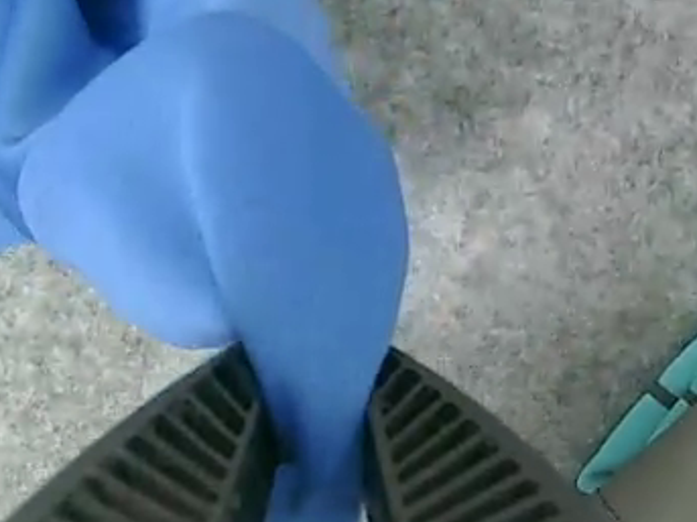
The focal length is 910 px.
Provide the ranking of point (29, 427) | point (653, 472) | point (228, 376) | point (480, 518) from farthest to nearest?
point (29, 427), point (653, 472), point (228, 376), point (480, 518)

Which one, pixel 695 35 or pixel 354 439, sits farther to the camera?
pixel 695 35

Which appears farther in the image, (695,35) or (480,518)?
(695,35)

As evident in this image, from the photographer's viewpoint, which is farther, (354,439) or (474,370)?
(474,370)

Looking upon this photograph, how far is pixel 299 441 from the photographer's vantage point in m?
0.126

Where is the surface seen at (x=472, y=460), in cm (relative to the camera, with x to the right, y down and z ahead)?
(1.4, 2.3, 10.6)

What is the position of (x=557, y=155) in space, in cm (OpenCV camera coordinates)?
(5.9, -3.0, 25.3)

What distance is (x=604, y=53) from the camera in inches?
9.71

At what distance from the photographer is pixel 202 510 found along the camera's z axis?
97mm

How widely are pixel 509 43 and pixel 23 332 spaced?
15.3 centimetres

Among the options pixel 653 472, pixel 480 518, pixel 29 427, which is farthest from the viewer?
pixel 29 427

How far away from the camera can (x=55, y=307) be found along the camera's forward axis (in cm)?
25.4

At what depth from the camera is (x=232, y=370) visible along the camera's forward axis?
12.2cm

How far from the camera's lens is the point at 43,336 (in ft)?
0.838

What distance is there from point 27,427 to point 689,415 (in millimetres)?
177

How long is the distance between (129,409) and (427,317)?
87 mm

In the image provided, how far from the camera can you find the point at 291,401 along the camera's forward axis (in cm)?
12.4

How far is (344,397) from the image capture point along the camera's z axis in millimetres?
124

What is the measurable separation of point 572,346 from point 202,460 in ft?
0.599

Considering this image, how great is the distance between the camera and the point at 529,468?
4.00 inches

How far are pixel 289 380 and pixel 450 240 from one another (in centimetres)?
14.1

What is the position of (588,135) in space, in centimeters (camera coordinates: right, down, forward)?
(6.7, -3.5, 25.2)

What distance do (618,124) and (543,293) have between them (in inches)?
2.07
